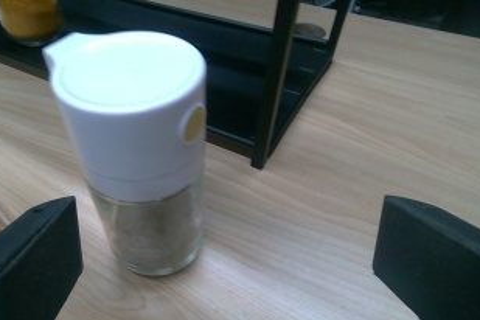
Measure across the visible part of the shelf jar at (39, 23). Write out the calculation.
True size ≈ 6.4 cm
Edges: (0, 23), (62, 23)
Size in pixels = 62 - 0 = 62 px
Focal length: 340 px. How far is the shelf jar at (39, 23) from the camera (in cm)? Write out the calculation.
Depth = focal length · true size / size in pixels = 340 · 6.4 / 62 = 35.1 cm
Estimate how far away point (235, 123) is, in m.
0.29
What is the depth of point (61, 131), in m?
0.31
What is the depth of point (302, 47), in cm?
37.6
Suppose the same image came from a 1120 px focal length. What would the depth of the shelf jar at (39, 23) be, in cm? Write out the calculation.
Depth = focal length · true size / size in pixels = 1120 · 6.4 / 62 = 115.6 cm
